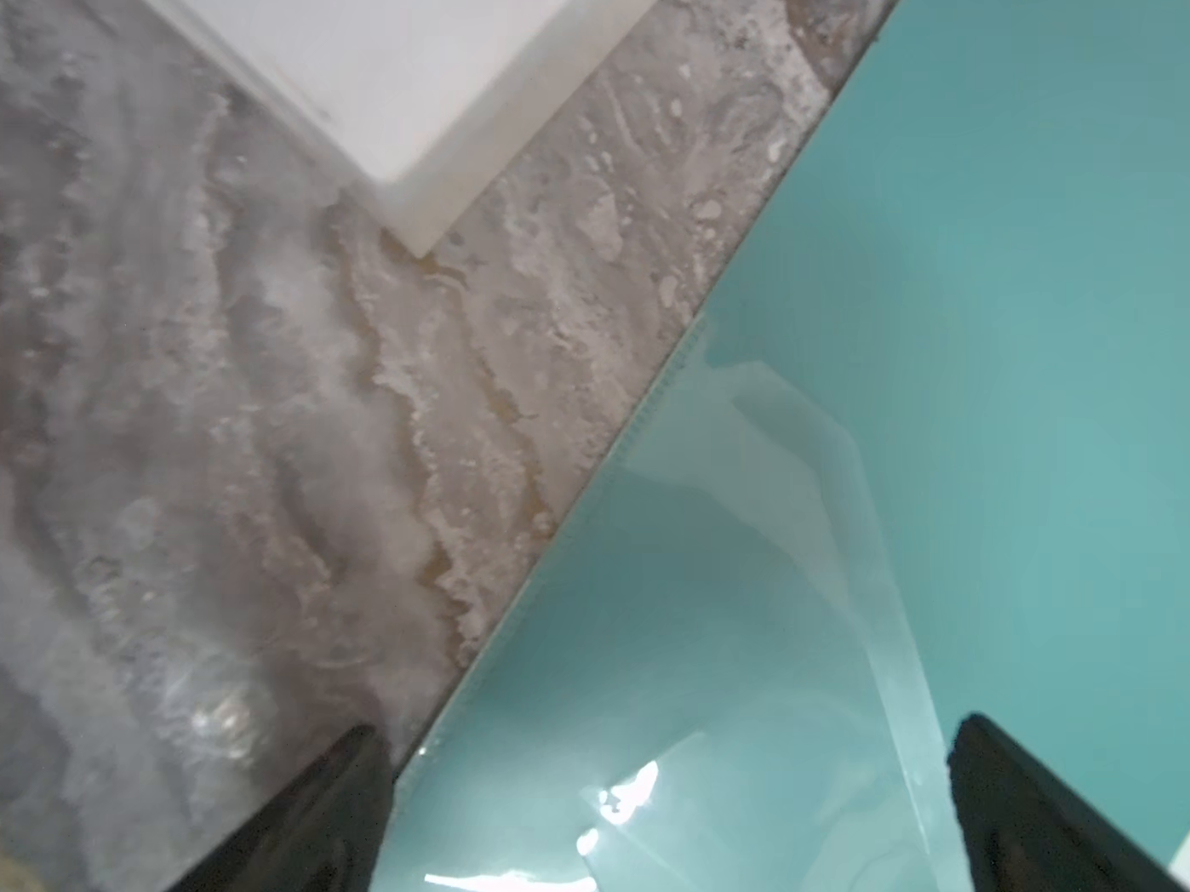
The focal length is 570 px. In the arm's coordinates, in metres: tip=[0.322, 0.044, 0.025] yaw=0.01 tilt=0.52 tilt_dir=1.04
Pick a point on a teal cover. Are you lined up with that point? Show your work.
Teal cover: at (993, 465)
Spot straight below the gripper: (639, 702)
Offset right in the image ≈ 0.084 m
Offset up in the image ≈ 0.041 m
Image right, in the arm's axes = (cos(yaw), sin(yaw)) = (cos(0.01), sin(0.01)) = (1.000, 0.010)
Image up, in the arm's axes = (-sin(yaw), cos(yaw)) = (-0.010, 1.000)
Move = offset right × image right + offset up × image up = 0.084 × (1.000, 0.010) + 0.041 × (-0.010, 1.000) = (0.084, 0.042) m
New position = tip + move = (0.322, 0.044) + (0.084, 0.042) = (0.406, 0.086) m
Distance to move = √(0.084² + 0.042²) = 0.094 m
Lined up (within 0.02 m)? 0.094 ≥ 0.02, so no
